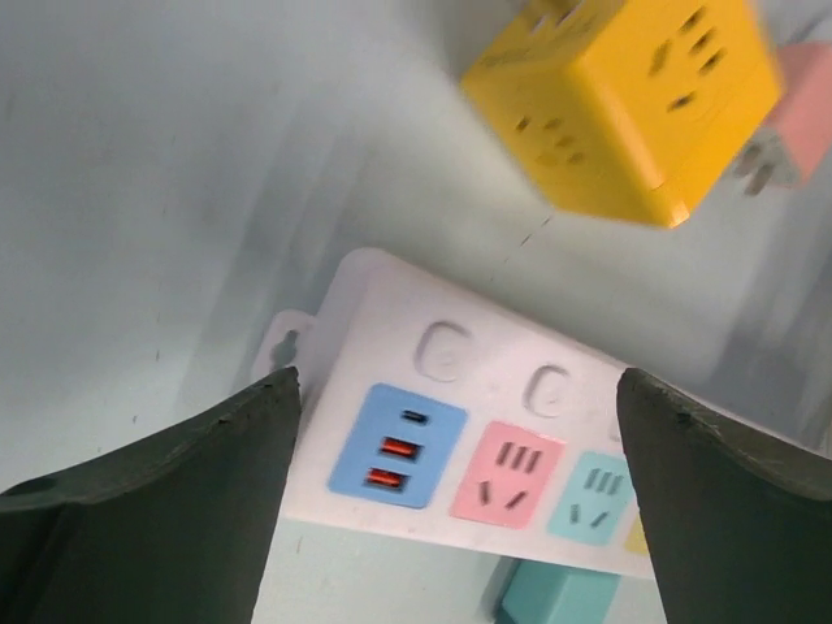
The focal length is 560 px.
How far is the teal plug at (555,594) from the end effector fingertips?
roughly 12.8cm
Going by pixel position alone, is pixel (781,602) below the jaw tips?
yes
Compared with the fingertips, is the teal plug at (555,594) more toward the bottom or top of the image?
bottom
